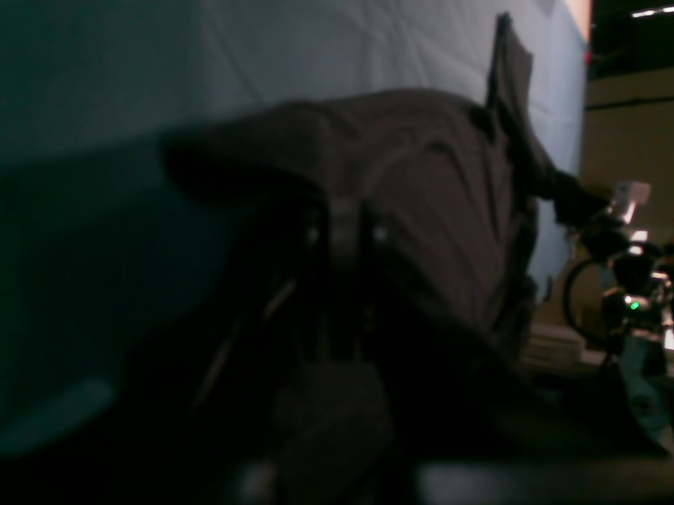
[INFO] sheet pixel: (95,76)
